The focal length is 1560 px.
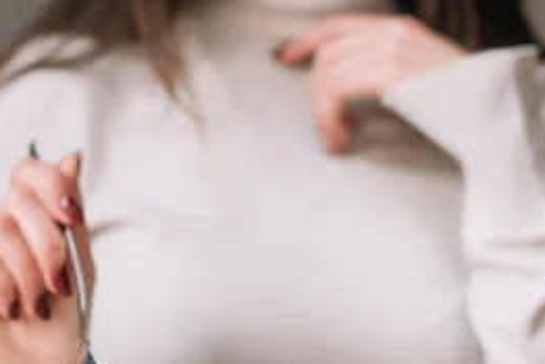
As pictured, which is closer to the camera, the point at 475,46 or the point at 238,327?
the point at 238,327

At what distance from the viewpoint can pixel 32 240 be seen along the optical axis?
841 mm

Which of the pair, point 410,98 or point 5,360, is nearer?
point 5,360

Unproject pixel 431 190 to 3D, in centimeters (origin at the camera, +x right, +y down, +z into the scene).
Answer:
(15, 1, 146)

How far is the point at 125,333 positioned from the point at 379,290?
0.75 feet

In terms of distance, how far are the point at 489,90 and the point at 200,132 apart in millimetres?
268

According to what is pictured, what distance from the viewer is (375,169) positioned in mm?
1454

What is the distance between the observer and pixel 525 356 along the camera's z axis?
1309 millimetres

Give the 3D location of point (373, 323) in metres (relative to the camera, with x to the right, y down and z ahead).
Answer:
(0.09, 0.12, 1.37)

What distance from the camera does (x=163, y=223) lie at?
4.51ft

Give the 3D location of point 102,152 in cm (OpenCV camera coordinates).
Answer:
(-15, -3, 142)

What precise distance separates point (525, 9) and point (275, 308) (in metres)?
0.67

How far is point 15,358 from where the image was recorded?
975 mm

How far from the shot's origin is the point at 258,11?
1547 millimetres

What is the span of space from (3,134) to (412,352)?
43 cm

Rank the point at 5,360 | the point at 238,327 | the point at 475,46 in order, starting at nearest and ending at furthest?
the point at 5,360, the point at 238,327, the point at 475,46

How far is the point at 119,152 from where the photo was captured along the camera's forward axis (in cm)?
142

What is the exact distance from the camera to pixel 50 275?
86cm

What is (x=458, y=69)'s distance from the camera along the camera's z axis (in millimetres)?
1379

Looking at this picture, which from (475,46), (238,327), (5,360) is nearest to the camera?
(5,360)

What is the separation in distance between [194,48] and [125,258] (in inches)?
9.9

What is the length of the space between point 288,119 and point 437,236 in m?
0.18
